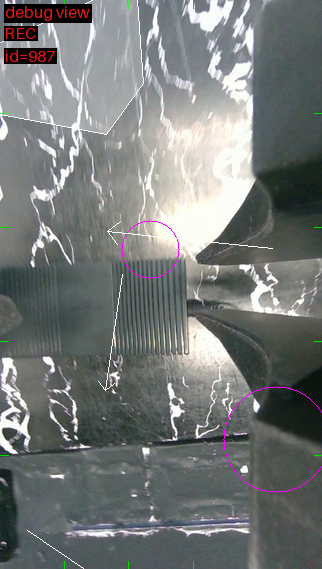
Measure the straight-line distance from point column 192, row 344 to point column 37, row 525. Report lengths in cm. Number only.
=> 19.6
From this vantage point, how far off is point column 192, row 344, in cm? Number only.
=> 22.1
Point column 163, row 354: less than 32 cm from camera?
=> Yep.
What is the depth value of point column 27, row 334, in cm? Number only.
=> 20.6
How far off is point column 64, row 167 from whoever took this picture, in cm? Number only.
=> 22.6
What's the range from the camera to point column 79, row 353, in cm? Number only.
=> 20.4
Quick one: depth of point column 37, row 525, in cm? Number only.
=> 23.4
